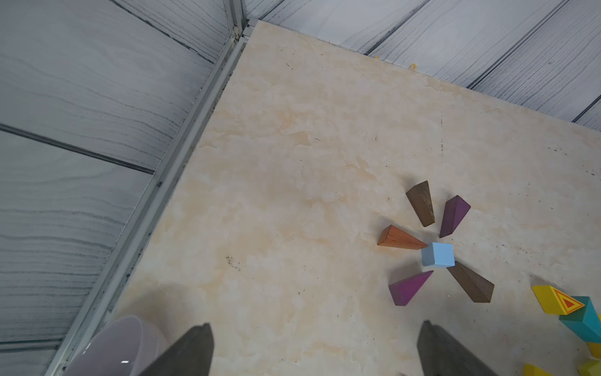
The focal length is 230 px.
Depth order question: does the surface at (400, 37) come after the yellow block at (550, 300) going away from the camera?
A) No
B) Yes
B
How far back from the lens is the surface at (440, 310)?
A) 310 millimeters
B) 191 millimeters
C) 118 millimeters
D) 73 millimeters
A
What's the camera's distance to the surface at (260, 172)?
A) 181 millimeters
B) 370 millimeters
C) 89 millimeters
B
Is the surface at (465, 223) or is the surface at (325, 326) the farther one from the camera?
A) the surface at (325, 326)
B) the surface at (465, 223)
B
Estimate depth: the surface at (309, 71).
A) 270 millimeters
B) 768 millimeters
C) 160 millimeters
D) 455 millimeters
D
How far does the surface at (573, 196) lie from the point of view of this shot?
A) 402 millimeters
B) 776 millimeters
A
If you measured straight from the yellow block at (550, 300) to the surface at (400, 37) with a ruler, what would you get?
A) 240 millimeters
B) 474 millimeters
B
